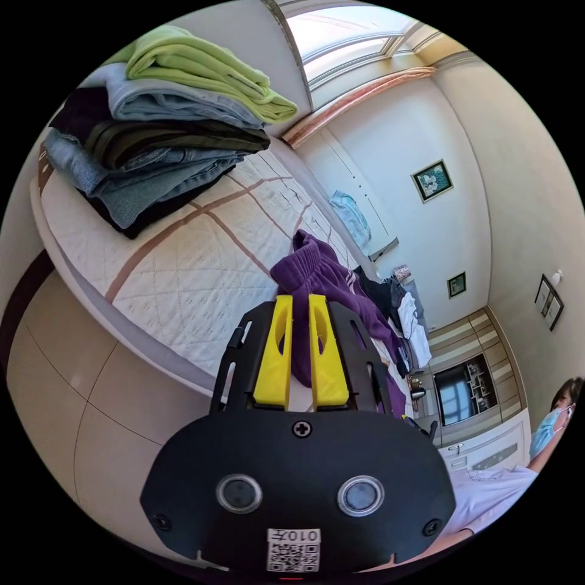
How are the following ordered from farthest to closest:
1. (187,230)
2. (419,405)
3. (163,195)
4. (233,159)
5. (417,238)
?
(419,405)
(417,238)
(233,159)
(187,230)
(163,195)

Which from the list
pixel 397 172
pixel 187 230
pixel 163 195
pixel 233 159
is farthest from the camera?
pixel 397 172

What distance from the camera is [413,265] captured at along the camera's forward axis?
2554 mm

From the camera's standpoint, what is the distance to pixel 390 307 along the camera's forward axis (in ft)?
3.342

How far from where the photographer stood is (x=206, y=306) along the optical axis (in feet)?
0.668

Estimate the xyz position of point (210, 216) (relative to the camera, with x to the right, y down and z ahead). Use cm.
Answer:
(-13.5, -13.2, 24.2)

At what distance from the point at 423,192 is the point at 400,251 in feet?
3.367

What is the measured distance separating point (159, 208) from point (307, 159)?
2.324m

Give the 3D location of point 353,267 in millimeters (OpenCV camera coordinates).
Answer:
(383, -191, 1040)

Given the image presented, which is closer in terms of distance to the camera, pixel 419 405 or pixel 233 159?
pixel 233 159

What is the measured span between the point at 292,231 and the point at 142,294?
17.25 inches

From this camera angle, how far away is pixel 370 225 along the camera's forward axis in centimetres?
223.3

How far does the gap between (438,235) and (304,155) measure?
2395mm

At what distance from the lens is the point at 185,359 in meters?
0.193

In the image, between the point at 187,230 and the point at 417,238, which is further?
the point at 417,238

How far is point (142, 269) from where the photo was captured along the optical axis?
15.3 cm

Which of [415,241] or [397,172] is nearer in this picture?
[397,172]

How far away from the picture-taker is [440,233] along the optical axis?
206.3 cm

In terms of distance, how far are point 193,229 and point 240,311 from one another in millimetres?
139

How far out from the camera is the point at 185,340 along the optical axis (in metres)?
0.189

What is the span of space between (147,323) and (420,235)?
10.400 feet

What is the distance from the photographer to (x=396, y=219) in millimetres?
2135

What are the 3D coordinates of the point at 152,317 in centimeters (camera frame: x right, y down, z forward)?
(-17.0, 2.3, 16.3)
